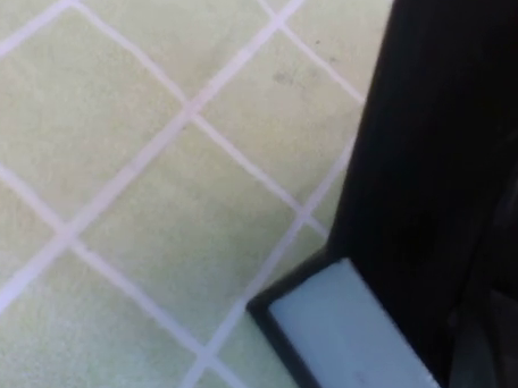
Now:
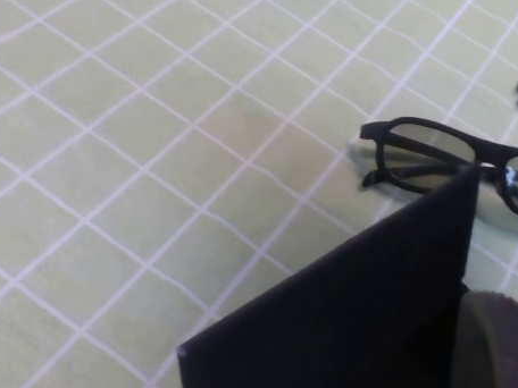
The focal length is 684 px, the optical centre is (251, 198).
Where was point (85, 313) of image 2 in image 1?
out of view
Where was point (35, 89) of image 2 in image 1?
out of view
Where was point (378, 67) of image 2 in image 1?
out of view
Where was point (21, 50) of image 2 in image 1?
out of view
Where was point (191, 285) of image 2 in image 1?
out of view
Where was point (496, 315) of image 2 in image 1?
on the gripper
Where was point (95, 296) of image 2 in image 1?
out of view
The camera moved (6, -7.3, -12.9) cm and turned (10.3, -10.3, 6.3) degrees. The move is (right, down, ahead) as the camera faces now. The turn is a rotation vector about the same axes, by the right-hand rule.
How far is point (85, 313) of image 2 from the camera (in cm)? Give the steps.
Same point in image 1: out of view, so can't triangulate
Estimated depth ≈ 31.5 cm
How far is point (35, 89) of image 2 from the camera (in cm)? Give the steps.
Same point in image 1: out of view, so can't triangulate
Estimated depth ≈ 39.8 cm
